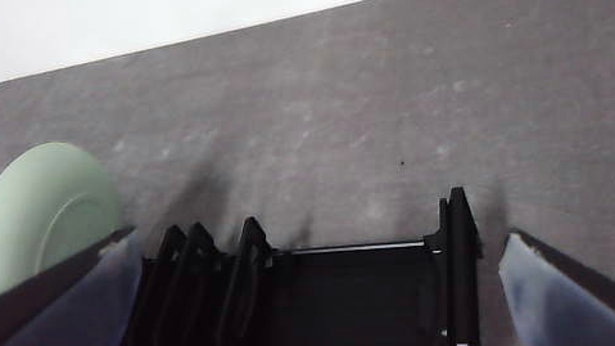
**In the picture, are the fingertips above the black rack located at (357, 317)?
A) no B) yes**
B

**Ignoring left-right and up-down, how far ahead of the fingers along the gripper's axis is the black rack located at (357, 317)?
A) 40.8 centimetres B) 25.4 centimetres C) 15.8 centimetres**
B

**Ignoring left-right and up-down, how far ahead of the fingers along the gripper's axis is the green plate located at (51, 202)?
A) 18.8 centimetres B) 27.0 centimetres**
B

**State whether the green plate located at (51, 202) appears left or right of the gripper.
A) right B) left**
B

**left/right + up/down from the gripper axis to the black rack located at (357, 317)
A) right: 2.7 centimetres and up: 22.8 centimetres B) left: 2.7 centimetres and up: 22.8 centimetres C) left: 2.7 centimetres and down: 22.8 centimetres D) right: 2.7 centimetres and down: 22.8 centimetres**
D

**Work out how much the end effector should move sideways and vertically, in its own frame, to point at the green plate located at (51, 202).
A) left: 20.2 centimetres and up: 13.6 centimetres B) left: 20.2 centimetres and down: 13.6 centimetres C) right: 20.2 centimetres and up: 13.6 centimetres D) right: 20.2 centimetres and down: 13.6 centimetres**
B

